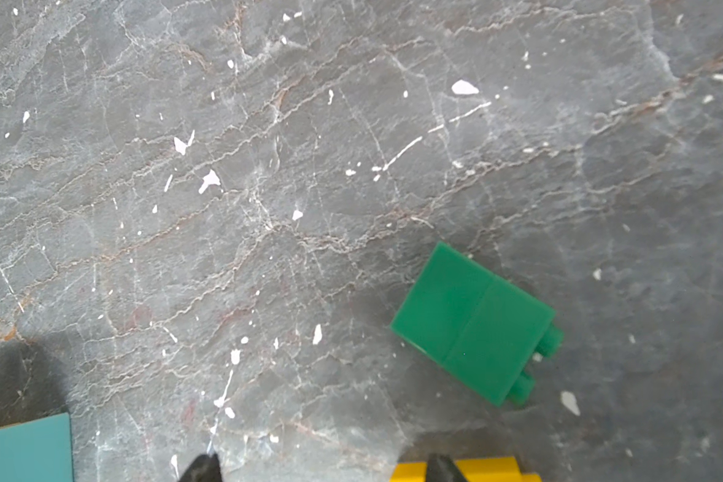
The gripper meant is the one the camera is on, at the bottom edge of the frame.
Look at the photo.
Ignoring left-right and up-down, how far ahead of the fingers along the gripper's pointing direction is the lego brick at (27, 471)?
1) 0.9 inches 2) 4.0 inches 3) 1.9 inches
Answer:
3)
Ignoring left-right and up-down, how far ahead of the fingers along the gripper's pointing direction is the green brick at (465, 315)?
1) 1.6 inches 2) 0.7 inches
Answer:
1)
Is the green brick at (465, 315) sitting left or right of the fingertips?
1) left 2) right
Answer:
2)
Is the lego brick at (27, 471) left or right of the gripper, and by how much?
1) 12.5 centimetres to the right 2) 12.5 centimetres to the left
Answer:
2)
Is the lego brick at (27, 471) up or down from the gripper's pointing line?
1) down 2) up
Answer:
1)
